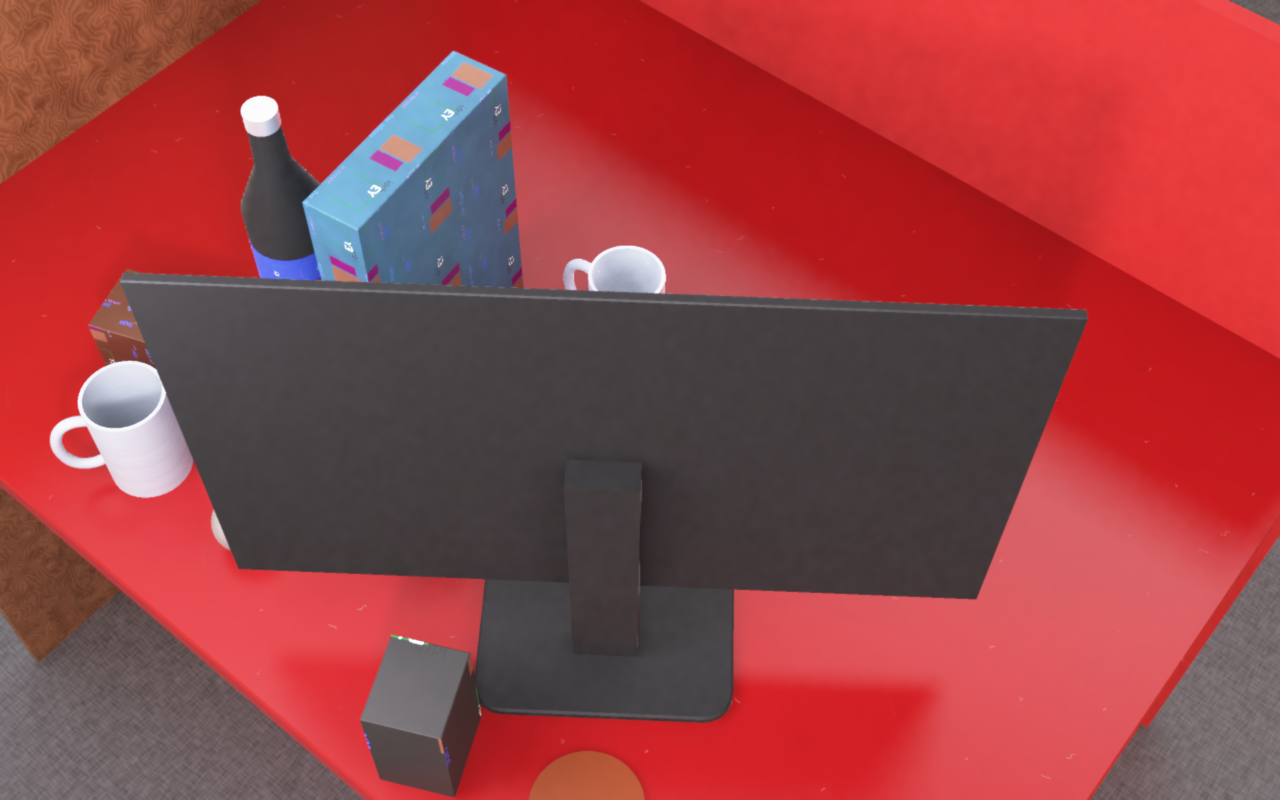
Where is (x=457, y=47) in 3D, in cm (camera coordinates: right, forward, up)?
(-20.7, 178.9, 40.0)

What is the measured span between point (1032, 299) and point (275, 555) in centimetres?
79.1

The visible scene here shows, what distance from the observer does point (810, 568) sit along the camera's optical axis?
1.263 m

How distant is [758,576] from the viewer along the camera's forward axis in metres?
1.278

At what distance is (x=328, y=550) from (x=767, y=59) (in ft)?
2.630

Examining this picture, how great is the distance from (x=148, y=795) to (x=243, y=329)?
1257mm

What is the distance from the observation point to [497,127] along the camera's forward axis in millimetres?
1377

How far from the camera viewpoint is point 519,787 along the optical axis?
4.238 ft

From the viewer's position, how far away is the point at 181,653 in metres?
2.199

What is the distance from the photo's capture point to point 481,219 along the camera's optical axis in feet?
4.694

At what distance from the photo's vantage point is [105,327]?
1.466 m

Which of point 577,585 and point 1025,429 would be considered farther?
point 577,585

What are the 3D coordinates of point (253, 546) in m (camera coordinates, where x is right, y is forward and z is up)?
(-0.312, 1.271, -0.118)

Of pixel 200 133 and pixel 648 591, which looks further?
pixel 200 133

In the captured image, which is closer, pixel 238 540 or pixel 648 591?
pixel 238 540

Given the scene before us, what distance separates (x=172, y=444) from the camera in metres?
1.413

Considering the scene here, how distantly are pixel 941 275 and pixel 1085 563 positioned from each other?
0.346 m
